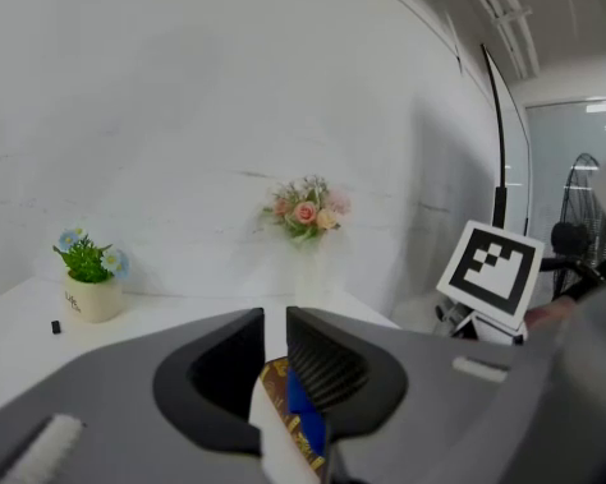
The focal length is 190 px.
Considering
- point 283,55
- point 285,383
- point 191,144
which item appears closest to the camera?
point 285,383

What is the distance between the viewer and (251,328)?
0.316ft

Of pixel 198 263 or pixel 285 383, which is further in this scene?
pixel 198 263

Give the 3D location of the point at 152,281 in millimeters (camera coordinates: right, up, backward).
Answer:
(-333, -101, -355)

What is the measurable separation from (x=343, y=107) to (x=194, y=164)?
1.427 feet

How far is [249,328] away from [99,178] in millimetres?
457

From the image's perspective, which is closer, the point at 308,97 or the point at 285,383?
the point at 285,383

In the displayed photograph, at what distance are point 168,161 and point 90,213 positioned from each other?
0.216 meters

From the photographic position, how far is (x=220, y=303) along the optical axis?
1.368 feet

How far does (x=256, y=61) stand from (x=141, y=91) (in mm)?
285

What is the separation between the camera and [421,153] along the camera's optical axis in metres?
0.675

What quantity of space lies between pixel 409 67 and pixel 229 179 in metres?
0.879

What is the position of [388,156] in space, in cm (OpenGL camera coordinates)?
(28.9, 27.3, -58.8)

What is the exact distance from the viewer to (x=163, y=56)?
0.238m

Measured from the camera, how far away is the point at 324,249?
434mm

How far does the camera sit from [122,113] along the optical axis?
9.36 inches

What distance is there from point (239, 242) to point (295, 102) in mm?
378

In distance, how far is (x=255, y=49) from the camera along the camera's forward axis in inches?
12.93

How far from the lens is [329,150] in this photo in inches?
19.03

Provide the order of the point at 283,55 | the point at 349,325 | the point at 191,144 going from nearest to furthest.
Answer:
the point at 349,325 → the point at 191,144 → the point at 283,55

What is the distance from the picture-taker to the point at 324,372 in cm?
8.6

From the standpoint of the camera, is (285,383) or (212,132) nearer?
(285,383)

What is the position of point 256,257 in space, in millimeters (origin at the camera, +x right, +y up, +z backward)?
(-112, -39, -457)
